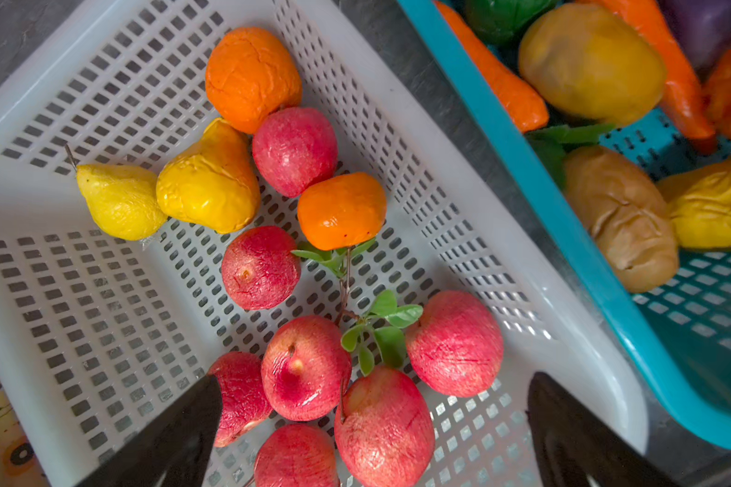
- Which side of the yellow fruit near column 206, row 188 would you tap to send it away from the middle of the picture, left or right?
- Right
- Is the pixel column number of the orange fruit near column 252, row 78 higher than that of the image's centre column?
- No
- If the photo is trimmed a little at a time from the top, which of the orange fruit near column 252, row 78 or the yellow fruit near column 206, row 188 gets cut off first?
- The orange fruit
